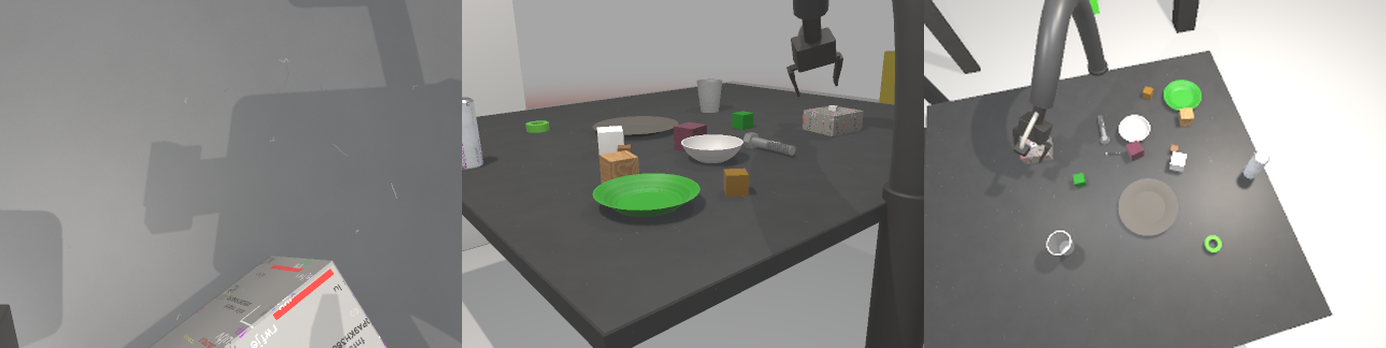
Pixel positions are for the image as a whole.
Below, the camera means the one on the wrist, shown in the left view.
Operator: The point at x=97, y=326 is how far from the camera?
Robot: 6.9 in
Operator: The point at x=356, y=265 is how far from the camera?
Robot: 8.5 in
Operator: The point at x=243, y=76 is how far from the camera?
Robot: 8.2 in
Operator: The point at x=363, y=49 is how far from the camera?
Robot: 9.0 in
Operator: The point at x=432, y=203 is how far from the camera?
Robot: 9.1 in
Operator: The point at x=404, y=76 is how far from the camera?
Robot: 9.2 in
